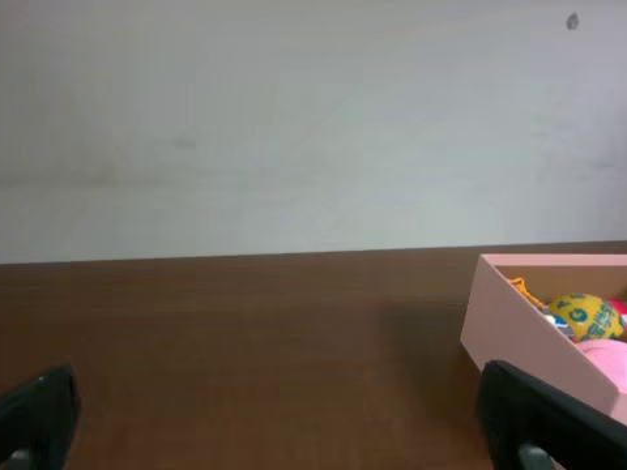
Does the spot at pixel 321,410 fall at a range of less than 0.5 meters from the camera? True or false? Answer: true
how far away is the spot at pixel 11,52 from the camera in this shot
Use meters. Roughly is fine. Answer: about 0.48 meters
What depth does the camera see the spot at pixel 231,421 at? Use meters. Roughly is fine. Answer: about 0.35 meters
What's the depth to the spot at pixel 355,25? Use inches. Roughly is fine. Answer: about 22 inches
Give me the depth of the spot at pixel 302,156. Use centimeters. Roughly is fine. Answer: about 60 centimeters
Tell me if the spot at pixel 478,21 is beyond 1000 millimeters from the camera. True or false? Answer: false
